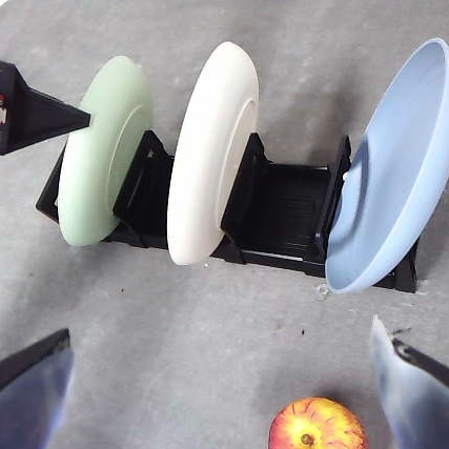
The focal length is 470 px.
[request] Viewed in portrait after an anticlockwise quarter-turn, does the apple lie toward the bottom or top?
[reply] Top
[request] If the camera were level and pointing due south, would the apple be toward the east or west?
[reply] West
